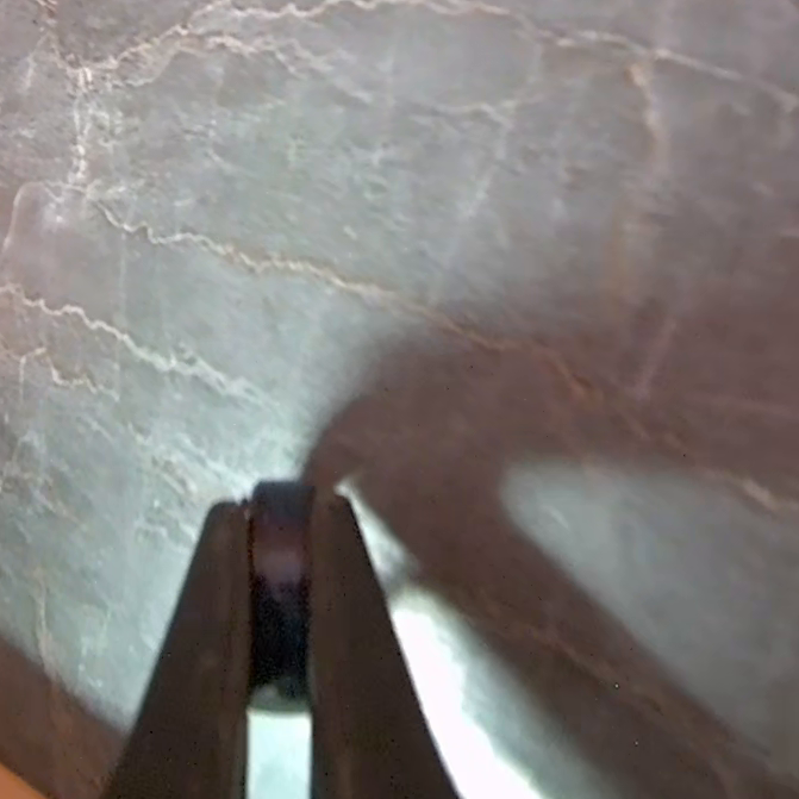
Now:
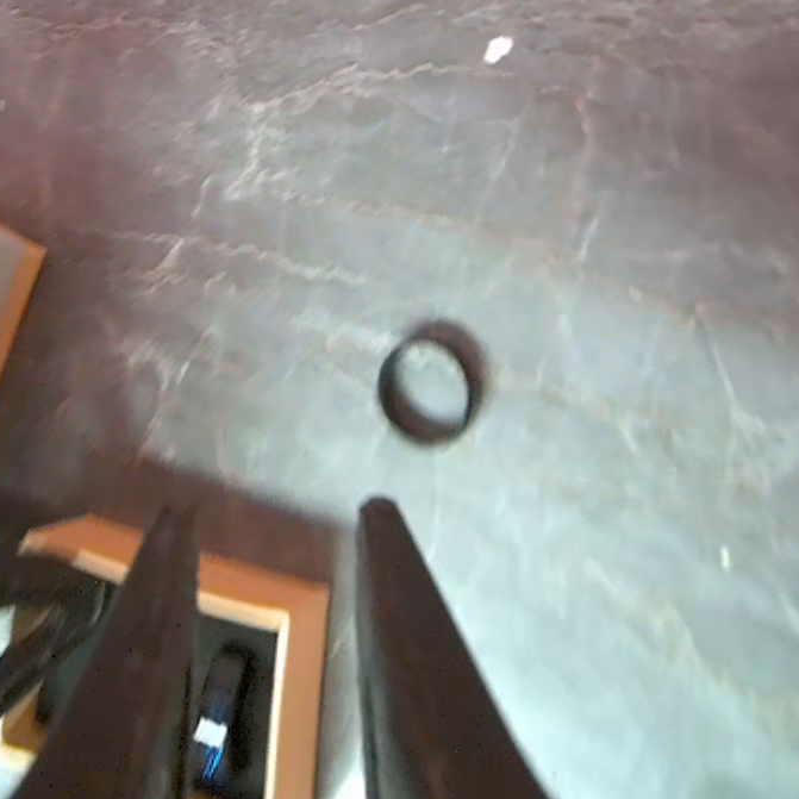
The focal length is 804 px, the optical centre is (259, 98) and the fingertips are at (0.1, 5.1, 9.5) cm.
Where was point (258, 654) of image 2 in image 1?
out of view
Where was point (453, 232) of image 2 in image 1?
[391, 318]
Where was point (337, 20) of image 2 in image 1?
out of view
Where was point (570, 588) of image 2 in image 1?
out of view
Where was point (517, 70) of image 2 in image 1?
[512, 1]
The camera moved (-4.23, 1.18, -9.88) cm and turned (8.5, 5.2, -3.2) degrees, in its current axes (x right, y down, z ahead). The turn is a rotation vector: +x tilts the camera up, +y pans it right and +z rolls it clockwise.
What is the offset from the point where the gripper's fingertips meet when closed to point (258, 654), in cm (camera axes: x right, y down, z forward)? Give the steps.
Same point in image 1: out of view, so can't triangulate
Estimated depth ≈ 18.7 cm
Right of the camera ≈ 0.0 cm
Down from the camera ≈ 12.1 cm
Offset = (right, down, depth) - fingertips = (0.0, 12.1, 18.7) - (0.1, 5.1, 9.5) = (-0.1, 7.0, 9.2) cm
Would closing now pinch that exact spot? no
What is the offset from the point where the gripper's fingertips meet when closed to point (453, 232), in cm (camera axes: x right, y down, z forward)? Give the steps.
Same point in image 1: (391, 318)
Lens distortion: small
With the camera's turn undone = (391, 318) rotated by (-8.5, -5.2, 3.2) degrees = (306, 455)
Disparity in y = 455 - 232 = 223 px
Pixels from centre = 455 - 98 = 357 px
Depth = (focal length · move down - pixels from centre · move ahead) / disparity = (804 · 1.18 - 357 · (-9.88)) / 223 = (948.72 - (-3527.16)) / 223 = 4475.88 / 223 = 20.1 cm
Right of the camera ≈ 4.8 cm
Down from the camera ≈ 3.1 cm
Offset = (right, down, depth) - fingertips = (4.8, 3.1, 20.1) - (0.1, 5.1, 9.5) = (4.7, -2.0, 10.6) cm
Would closing now pinch that exact spot? no
